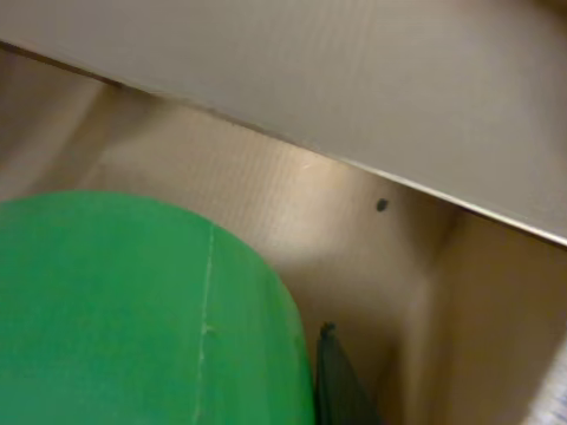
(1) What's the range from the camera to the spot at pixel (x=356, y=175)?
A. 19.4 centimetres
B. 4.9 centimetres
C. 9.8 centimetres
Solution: A.
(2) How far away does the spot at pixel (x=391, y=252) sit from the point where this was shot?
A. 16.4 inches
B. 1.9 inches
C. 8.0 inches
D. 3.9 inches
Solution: C.
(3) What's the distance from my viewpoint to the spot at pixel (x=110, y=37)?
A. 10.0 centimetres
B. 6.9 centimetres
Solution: A.
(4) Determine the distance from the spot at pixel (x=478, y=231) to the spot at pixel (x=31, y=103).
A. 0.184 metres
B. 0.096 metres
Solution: A.
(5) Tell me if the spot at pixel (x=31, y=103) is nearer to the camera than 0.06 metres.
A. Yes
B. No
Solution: B.
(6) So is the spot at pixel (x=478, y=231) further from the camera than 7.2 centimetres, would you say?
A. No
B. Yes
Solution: B.
